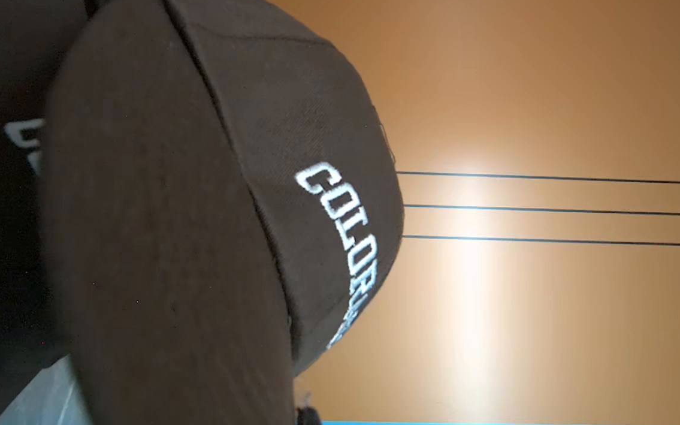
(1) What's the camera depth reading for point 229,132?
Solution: Roughly 10.7 cm.
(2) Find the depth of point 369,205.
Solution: Roughly 15.1 cm.
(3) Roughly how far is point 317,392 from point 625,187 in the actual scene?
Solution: Roughly 46.1 cm.
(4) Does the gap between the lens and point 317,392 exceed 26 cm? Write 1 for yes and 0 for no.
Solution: 1
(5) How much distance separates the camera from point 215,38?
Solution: Roughly 11.8 cm.
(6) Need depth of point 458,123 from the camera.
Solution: Roughly 53.2 cm.
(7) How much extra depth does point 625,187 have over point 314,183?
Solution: Roughly 43.7 cm.
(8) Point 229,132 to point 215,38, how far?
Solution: Roughly 3.2 cm.
